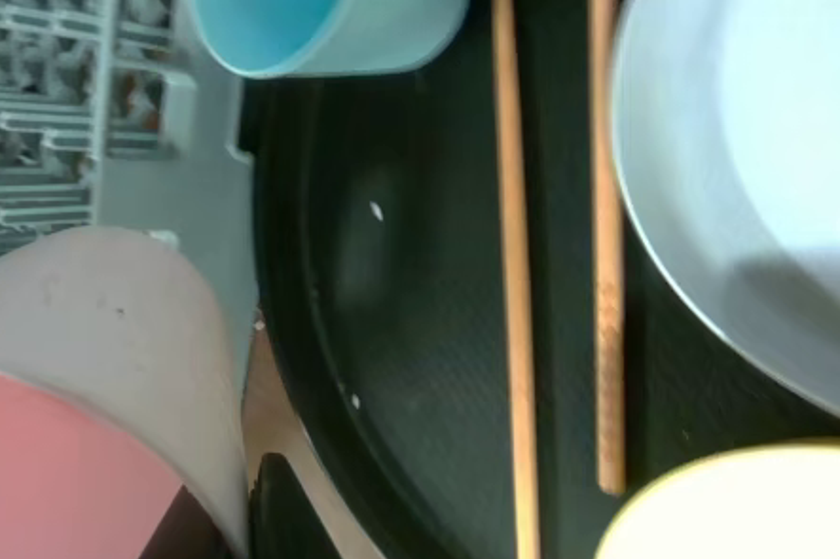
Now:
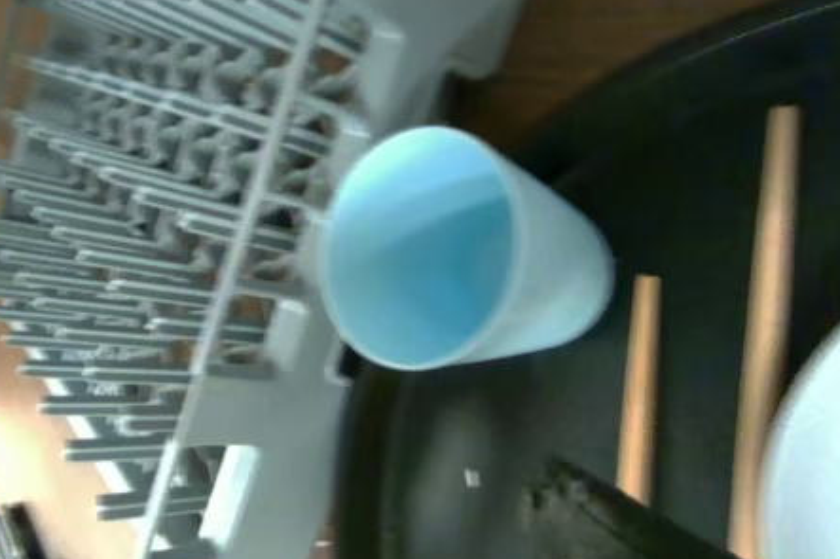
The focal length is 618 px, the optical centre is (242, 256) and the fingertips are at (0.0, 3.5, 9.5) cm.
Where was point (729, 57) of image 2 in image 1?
out of view
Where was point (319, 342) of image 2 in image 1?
[215, 118]
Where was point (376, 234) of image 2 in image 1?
out of view
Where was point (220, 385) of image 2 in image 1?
[122, 167]
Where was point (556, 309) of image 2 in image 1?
[413, 9]
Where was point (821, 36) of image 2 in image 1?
out of view
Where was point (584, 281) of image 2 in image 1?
out of view
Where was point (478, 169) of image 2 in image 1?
out of view
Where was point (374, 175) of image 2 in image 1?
out of view
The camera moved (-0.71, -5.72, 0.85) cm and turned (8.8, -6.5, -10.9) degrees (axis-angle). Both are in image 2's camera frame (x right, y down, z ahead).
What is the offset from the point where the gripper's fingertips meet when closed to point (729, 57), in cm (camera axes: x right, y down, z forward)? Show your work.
In image 1: out of view, so can't triangulate
Depth by eye ~ 19.3 cm
Right of the camera ~ 15.4 cm
Down from the camera ~ -6.3 cm
From the fingertips = (right, down, depth) - fingertips = (15.4, -6.3, 19.3) - (0.0, 3.5, 9.5) = (15.4, -9.8, 9.8) cm
Would closing now pinch that exact spot? no
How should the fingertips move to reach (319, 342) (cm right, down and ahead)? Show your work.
In image 1: (215, 118)
Lens distortion: small
With the camera's turn undone = (215, 118) rotated by (-8.8, 6.5, 10.9) degrees = (302, 218)
Parallax in y = 218 - 342 = -124 px
Pixels from centre = 218 - 256 = -38 px
Depth = (focal length * move down - pixels from centre * move ahead) / parallax = (618 * (-5.72) - (-38) * 0.85) / (-124) = (-3534.96 - (-32.3)) / (-124) = -3502.66 / (-124) = 28.2 cm
Right of the camera = (x - centre x) * depth / focal length = (319 - 242) * 28.2 / 618 = 3.5 cm
Down from the camera = (y - centre y) * depth / focal length = (342 - 256) * 28.2 / 618 = 3.9 cm
From the fingertips = (right, down, depth) - fingertips = (3.5, 3.9, 28.2) - (0.0, 3.5, 9.5) = (3.5, 0.4, 18.7) cm
Would closing now pinch that exact spot? no
